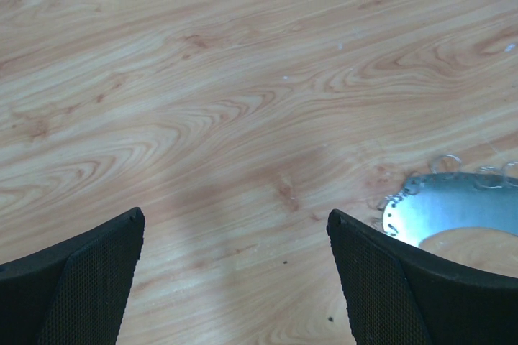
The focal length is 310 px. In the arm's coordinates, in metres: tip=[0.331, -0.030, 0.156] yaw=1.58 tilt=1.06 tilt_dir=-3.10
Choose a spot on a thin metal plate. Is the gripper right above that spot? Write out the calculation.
Thin metal plate: at (451, 200)
Spot straight below the gripper: (243, 224)
Error right in the image ≈ 0.190 m
Error up in the image ≈ 0.024 m
Image right, in the arm's axes = (cos(yaw), sin(yaw)) = (cos(1.58), sin(1.58)) = (-0.009, 1.000)
Image up, in the arm's axes = (-sin(yaw), cos(yaw)) = (-1.000, -0.009)
Move = error right * image right + error up * image up = 0.190 * (-0.009, 1.000) + 0.024 * (-1.000, -0.009) = (-0.026, 0.190) m
New position = tip + move = (0.331, -0.030) + (-0.026, 0.190) = (0.305, 0.160) m
Distance to move = sqrt((-0.026)^2 + 0.190^2) = 0.192 m
Lined up (within 0.02 m)? 0.192 >= 0.02, so no
